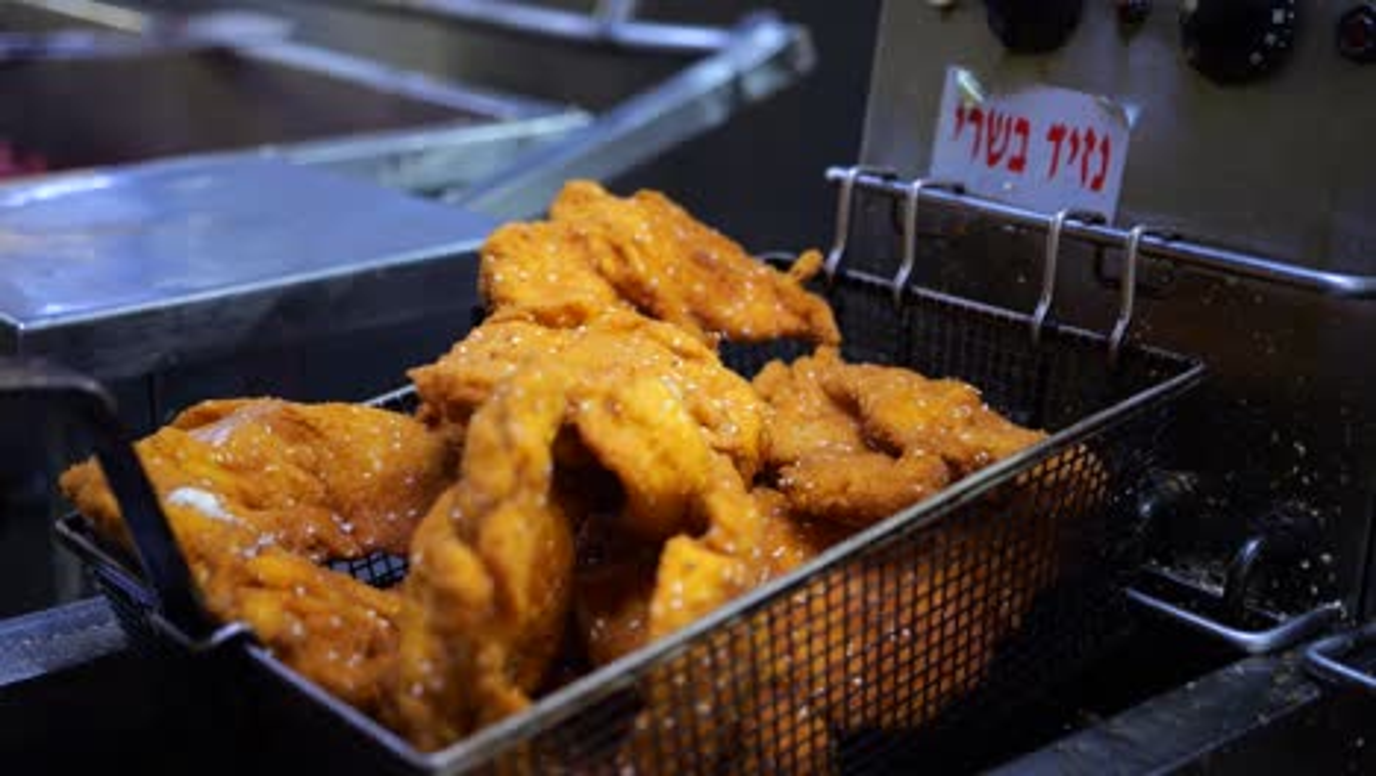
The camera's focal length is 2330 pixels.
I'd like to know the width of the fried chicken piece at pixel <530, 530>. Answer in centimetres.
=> ~9.1 cm.
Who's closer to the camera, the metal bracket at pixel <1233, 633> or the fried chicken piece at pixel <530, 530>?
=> The fried chicken piece.
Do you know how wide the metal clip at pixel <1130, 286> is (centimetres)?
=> ~0.6 cm.
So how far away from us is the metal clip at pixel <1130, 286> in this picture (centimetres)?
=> ~93.1 cm.
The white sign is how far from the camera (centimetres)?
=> ~99.1 cm.
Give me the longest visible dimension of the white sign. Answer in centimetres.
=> ~8.1 cm.
